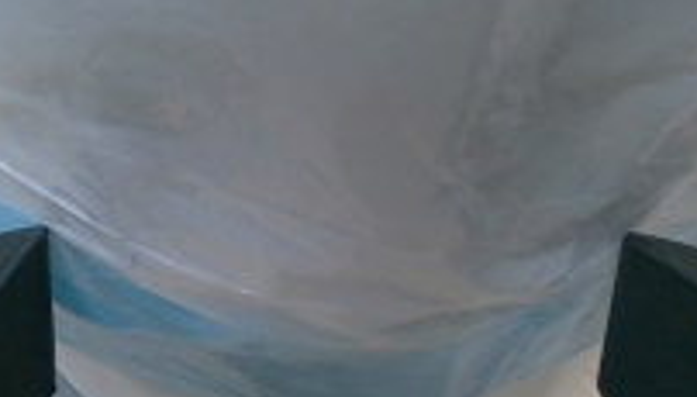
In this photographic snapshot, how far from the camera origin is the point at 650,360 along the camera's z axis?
94 mm

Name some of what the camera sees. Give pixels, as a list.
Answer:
- liner (267, 60)

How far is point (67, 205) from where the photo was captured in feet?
0.30

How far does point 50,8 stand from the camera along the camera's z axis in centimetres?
7.7

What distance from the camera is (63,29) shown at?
0.08m

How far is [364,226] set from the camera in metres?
0.09

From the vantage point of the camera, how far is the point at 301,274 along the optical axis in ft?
0.33

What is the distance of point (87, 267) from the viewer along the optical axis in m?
0.10

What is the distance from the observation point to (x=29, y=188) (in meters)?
0.09
